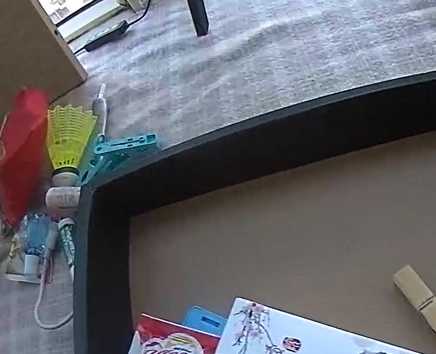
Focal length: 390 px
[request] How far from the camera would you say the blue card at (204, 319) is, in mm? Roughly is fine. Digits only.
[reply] 231
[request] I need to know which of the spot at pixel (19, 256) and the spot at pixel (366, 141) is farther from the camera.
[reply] spot at pixel (19, 256)
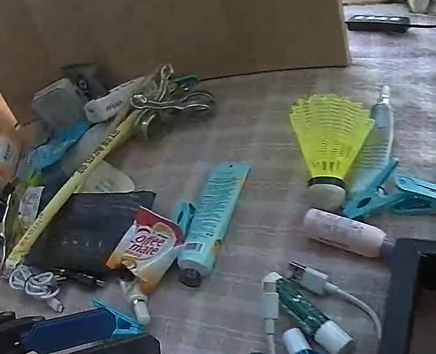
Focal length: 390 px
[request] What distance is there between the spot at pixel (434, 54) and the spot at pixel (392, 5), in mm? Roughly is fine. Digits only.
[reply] 113
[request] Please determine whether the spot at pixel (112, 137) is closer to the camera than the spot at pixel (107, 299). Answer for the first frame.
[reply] no
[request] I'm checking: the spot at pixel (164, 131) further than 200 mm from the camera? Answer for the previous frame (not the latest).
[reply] yes
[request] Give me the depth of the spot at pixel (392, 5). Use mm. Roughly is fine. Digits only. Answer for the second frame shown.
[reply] 404
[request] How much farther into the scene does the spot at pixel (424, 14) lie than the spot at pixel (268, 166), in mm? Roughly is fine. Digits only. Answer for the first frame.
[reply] 41
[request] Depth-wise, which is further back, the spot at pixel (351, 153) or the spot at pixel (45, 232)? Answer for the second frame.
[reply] spot at pixel (45, 232)
